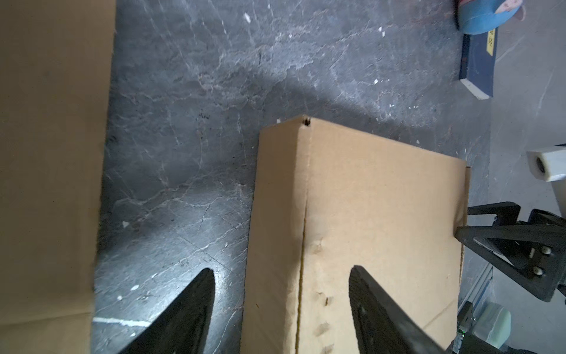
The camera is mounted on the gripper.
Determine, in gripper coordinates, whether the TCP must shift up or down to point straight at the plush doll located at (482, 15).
Up

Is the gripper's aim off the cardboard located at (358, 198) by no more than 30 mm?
No

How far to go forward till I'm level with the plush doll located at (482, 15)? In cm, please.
29.1 cm

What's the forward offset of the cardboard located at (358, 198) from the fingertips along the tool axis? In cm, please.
5.1 cm

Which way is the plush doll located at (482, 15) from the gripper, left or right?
Right

